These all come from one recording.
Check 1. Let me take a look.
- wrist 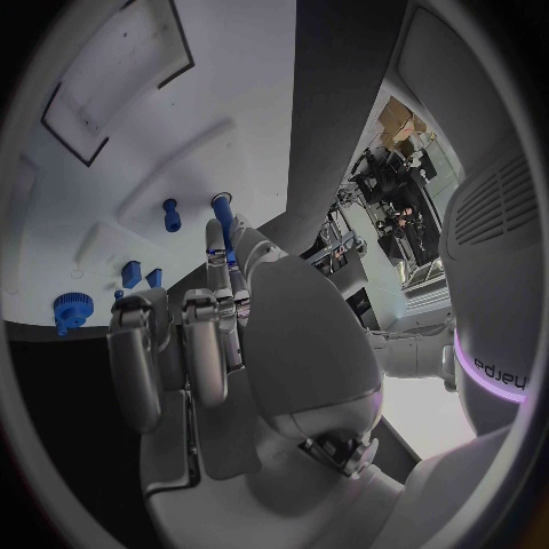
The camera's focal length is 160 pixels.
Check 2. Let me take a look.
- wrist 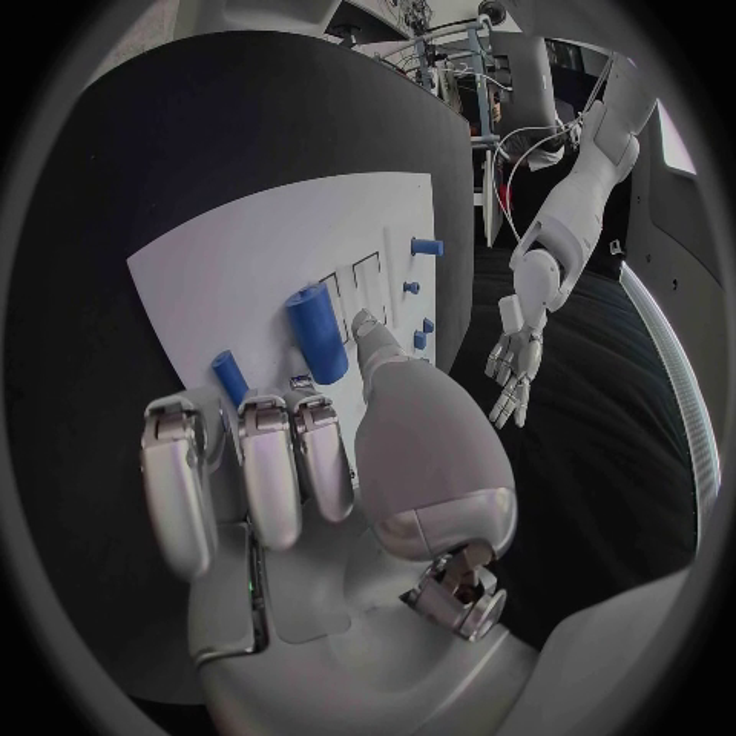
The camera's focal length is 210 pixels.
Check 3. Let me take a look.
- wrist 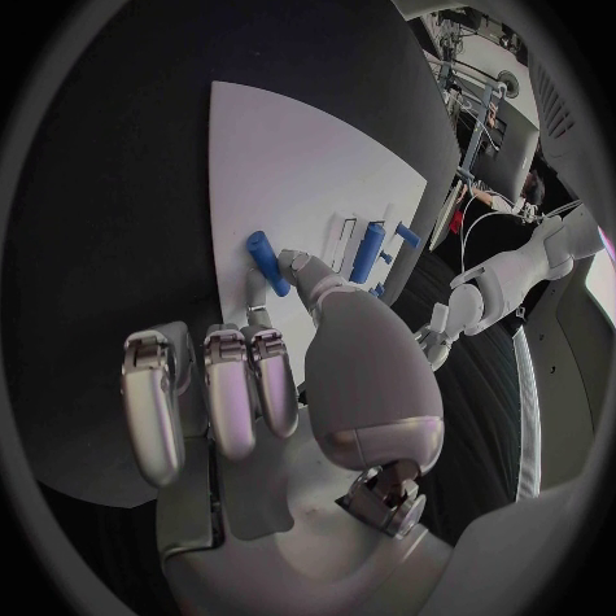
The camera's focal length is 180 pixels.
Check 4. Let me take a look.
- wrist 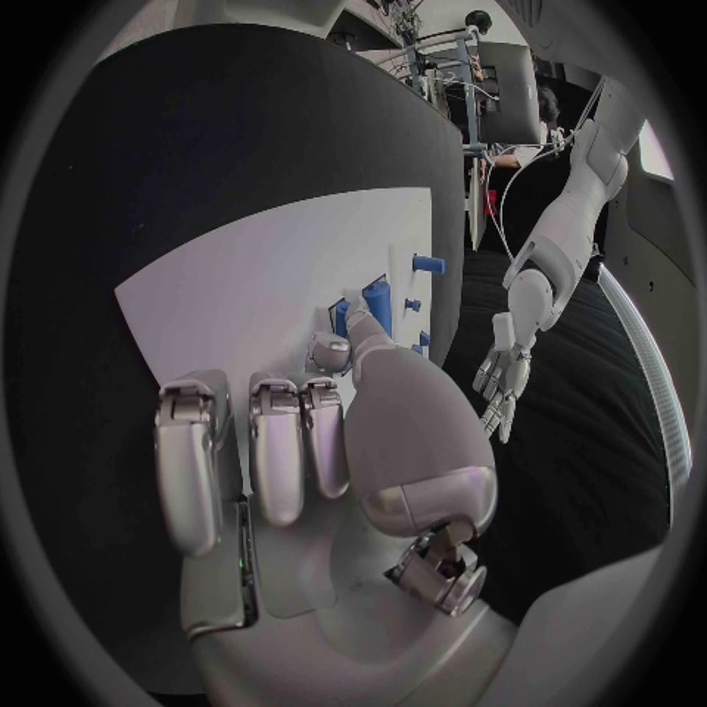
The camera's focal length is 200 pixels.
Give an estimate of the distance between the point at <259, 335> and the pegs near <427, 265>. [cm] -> 21.6
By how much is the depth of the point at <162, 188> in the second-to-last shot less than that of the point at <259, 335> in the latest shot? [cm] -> 6.0
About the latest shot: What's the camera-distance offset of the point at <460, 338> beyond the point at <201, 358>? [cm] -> 109.2
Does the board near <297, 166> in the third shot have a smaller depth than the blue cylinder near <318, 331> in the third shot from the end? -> yes
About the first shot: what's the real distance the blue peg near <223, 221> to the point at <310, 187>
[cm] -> 16.3
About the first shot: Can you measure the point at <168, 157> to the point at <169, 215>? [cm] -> 3.7
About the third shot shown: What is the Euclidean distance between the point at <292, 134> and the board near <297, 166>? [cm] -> 1.9
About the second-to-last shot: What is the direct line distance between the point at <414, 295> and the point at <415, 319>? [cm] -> 26.6
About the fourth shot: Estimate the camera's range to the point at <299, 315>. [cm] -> 14.2
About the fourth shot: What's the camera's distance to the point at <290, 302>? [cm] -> 13.4
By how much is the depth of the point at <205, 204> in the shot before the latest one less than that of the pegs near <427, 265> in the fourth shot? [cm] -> 15.8
